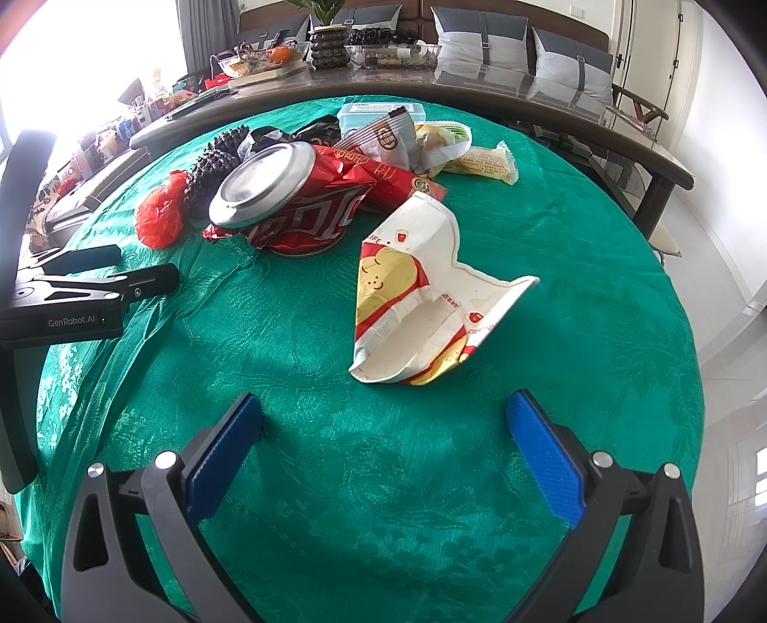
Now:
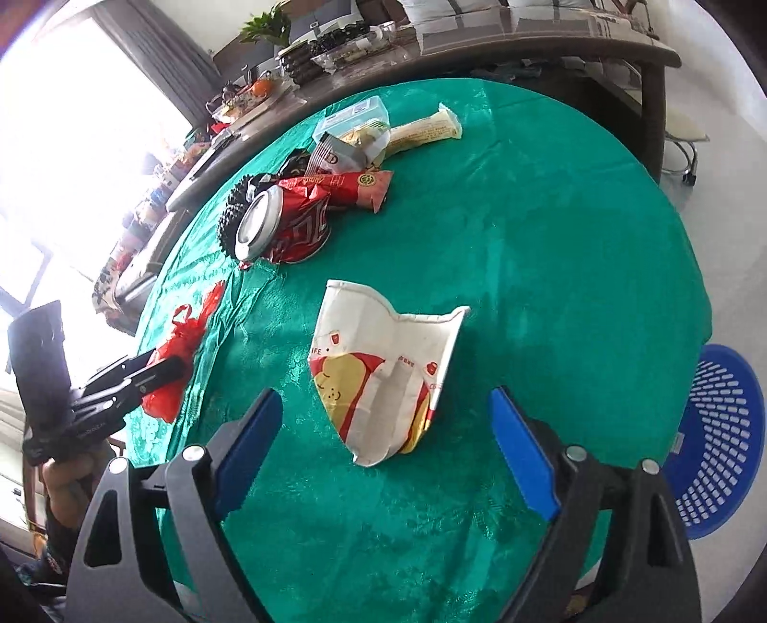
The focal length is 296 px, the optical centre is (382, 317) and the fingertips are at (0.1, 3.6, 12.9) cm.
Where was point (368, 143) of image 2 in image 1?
[435, 145]
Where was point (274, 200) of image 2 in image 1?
[302, 158]
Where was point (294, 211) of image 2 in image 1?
[319, 185]
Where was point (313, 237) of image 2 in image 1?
[324, 230]
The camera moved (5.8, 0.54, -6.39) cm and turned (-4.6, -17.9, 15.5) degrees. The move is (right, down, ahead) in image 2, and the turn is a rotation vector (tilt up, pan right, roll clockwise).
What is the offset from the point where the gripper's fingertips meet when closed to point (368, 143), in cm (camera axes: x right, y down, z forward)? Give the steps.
In image 1: (435, 145)
Lens distortion: noticeable, but triangulation still works here
With the camera's turn undone = (435, 145) rotated by (4.6, 17.9, -15.5) degrees = (483, 72)
Parallax in x = 483 - 368 = 115 px
Pixels from centre = 483 - 382 = 101 px
Depth = (focal length * move right - pixels from centre * move ahead) / parallax = (296 * 5.8 - 101 * (-6.39)) / 115 = (1716.8 - (-645.39)) / 115 = 2362.19 / 115 = 20.5 cm
Right of the camera ~ -1.1 cm
Down from the camera ~ -13.8 cm
From the fingertips = (right, down, depth) - fingertips = (-1.1, -13.8, 20.5) - (0.1, 3.6, 12.9) = (-1.2, -17.4, 7.6) cm
Would closing now pinch that exact spot? no
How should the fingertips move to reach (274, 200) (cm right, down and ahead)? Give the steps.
In image 1: (302, 158)
Lens distortion: noticeable, but triangulation still works here
With the camera's turn undone = (302, 158) rotated by (4.6, 17.9, -15.5) degrees = (352, 151)
Parallax in x = 352 - 274 = 78 px
Pixels from centre = 352 - 382 = -30 px
Depth = (focal length * move right - pixels from centre * move ahead) / parallax = (296 * 5.8 - (-30) * (-6.39)) / 78 = (1716.8 - 191.7) / 78 = 1525.1 / 78 = 19.6 cm
Right of the camera ~ -7.9 cm
Down from the camera ~ -8.7 cm
From the fingertips = (right, down, depth) - fingertips = (-7.9, -8.7, 19.6) - (0.1, 3.6, 12.9) = (-8.0, -12.3, 6.7) cm
Would closing now pinch that exact spot? no
